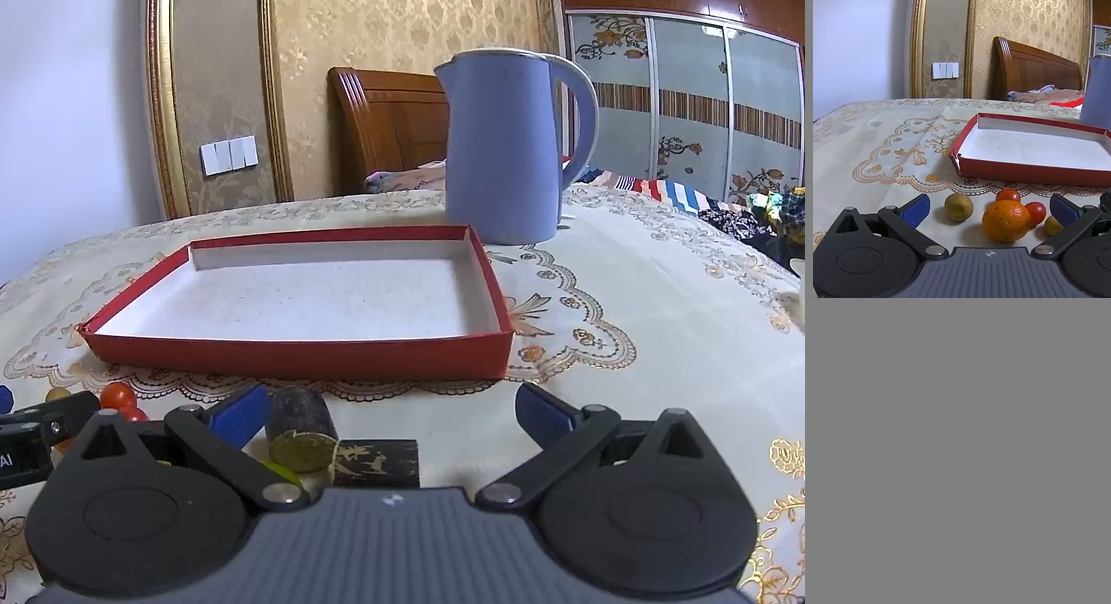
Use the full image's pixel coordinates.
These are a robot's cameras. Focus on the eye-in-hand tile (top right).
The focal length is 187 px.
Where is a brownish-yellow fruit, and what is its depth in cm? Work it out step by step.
Location: (958, 206)
Edges: (953, 193), (964, 220)
Span in the image = √((964 - 953)² + (220 - 193)²) = 29 px
Real span ≈ 2.9 cm
Depth = focal length × real span / span in the image = 187 × 2.9 / 29 = 18.7 cm
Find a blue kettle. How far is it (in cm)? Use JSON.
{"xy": [1108, 94], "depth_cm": 41.3}
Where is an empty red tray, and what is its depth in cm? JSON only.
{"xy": [1051, 172], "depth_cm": 22.7}
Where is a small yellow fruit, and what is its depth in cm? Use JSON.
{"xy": [1051, 225], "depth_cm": 16.3}
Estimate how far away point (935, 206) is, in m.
0.195
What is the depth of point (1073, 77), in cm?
212.2
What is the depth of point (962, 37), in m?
0.935
